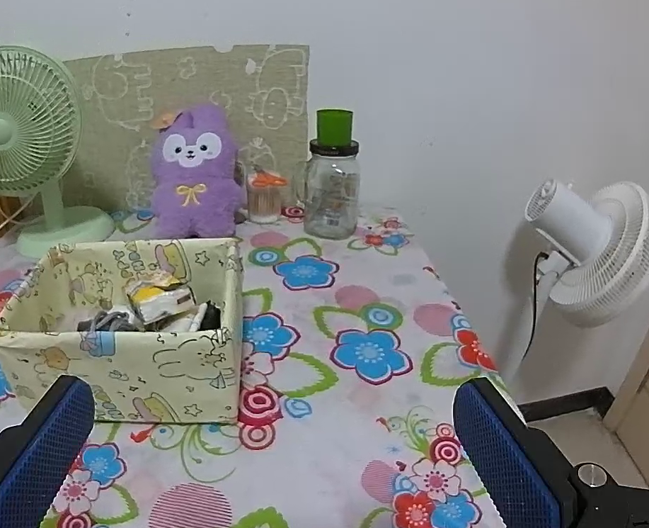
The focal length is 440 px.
How far back from the lens is the spot at [625, 186]?

Maybe 68.3cm.

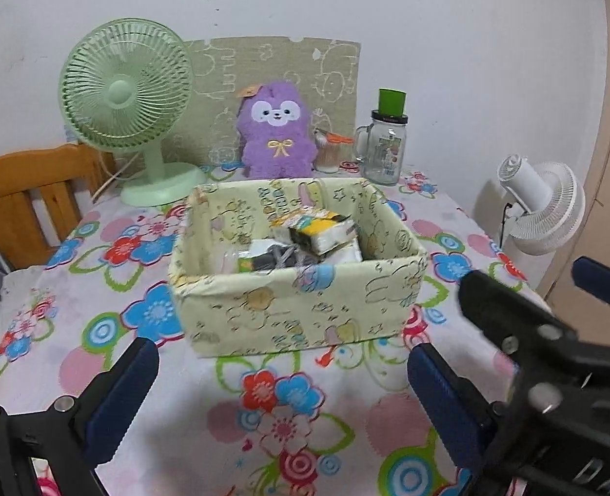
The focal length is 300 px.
How far back from the lens is the spot at [129, 359]?

Maybe 8.4cm.

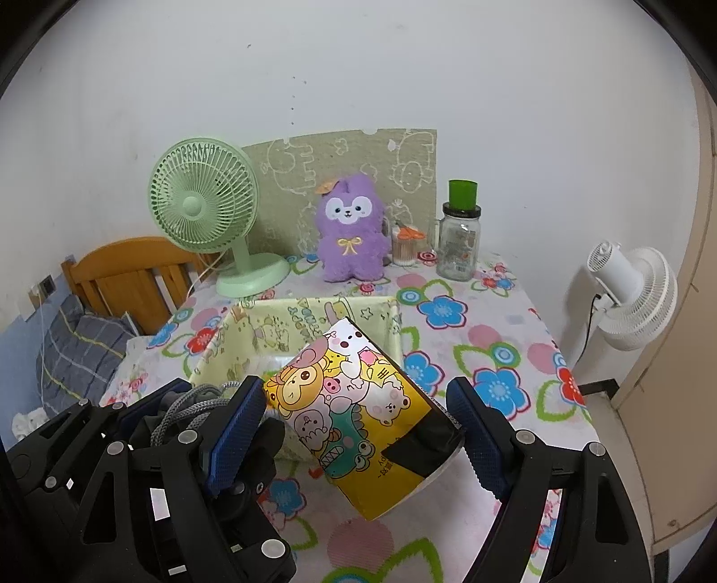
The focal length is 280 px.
How far back from the lens is the spot at [575, 234]?

Maybe 55.7cm.

